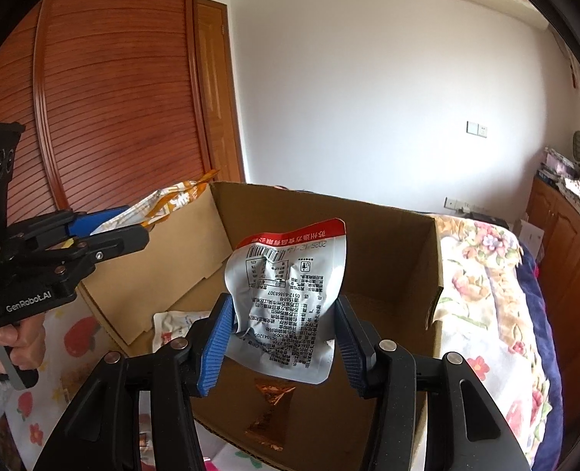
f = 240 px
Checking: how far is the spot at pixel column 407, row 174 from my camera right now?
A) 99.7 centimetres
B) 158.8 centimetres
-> B
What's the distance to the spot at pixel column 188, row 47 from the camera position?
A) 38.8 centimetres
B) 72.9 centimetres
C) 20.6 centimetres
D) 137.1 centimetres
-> B
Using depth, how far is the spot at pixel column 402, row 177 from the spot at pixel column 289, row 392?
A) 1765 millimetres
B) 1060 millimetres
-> A
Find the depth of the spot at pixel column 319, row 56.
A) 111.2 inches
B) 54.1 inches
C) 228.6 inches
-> B
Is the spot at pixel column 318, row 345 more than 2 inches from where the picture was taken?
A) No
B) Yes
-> B
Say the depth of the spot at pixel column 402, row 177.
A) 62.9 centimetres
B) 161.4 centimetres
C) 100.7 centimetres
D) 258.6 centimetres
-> B
